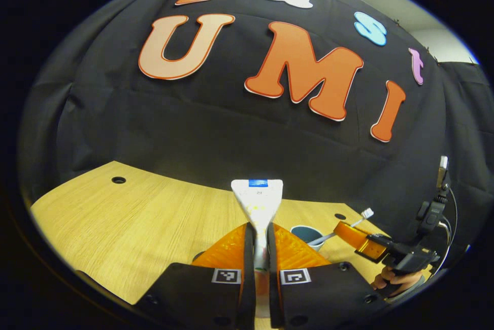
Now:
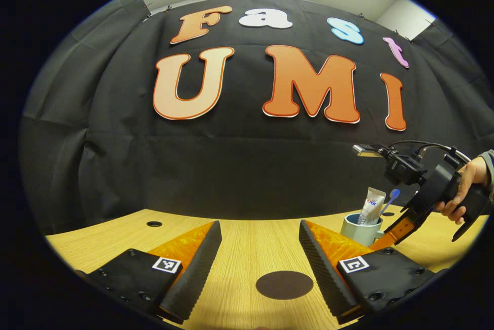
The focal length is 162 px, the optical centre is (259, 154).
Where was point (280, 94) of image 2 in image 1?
[268, 72]
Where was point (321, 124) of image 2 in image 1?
[302, 112]
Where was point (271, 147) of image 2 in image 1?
[243, 124]
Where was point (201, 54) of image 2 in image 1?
[200, 18]
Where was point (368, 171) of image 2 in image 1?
[335, 169]
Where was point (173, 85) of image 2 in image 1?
[162, 45]
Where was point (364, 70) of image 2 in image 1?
[370, 71]
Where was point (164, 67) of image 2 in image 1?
[160, 26]
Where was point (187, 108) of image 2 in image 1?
[169, 68]
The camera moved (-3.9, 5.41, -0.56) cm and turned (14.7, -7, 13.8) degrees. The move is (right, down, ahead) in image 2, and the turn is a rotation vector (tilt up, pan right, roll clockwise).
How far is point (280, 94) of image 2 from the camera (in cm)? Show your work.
Match in image 1: (268, 72)
Lens distortion: too large to triangulate
Depth ~ 49.7 cm
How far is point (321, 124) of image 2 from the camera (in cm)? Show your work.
Match in image 1: (302, 112)
Lens distortion: too large to triangulate
Depth ~ 52.0 cm
